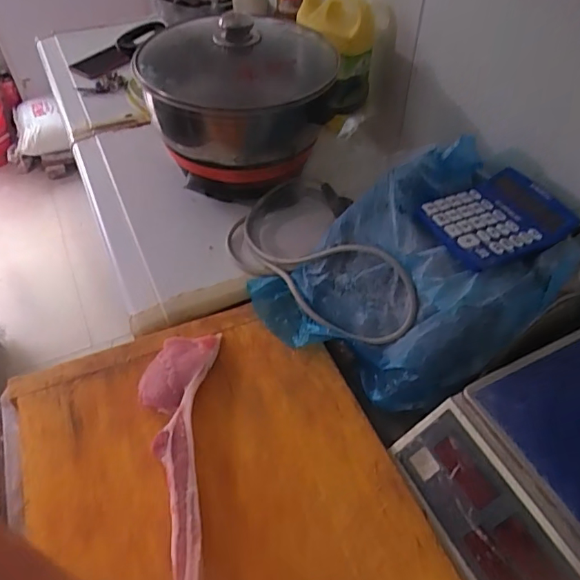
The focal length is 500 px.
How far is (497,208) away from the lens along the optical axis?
591 mm

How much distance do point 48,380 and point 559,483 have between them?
54.3 centimetres

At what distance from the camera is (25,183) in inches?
93.03

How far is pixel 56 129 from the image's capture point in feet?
7.506

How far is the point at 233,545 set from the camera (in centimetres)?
46.5

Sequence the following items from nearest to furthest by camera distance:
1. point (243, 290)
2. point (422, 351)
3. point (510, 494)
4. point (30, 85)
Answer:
point (510, 494)
point (422, 351)
point (243, 290)
point (30, 85)

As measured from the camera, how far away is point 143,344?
2.026 feet

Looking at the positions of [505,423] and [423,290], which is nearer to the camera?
[505,423]

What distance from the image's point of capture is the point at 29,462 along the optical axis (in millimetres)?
515

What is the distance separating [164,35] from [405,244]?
0.479 meters

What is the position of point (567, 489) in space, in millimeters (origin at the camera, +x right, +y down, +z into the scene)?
(243, 174, 434)

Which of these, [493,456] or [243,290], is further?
[243,290]

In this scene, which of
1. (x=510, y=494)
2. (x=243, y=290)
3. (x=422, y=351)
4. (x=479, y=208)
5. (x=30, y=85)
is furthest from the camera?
(x=30, y=85)

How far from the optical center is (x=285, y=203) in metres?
0.806

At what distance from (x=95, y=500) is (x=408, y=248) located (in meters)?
0.423

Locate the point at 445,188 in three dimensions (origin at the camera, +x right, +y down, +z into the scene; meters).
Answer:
(0.200, -0.130, 0.642)

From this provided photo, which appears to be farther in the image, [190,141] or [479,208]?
[190,141]

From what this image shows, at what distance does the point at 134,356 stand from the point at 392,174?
15.08 inches

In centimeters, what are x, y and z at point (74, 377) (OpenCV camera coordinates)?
(-25.3, 10.3, 58.8)

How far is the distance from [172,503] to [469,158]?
0.544m

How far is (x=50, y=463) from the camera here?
0.514 meters

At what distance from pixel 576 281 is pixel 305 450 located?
0.352m

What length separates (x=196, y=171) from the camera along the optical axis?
0.750 meters
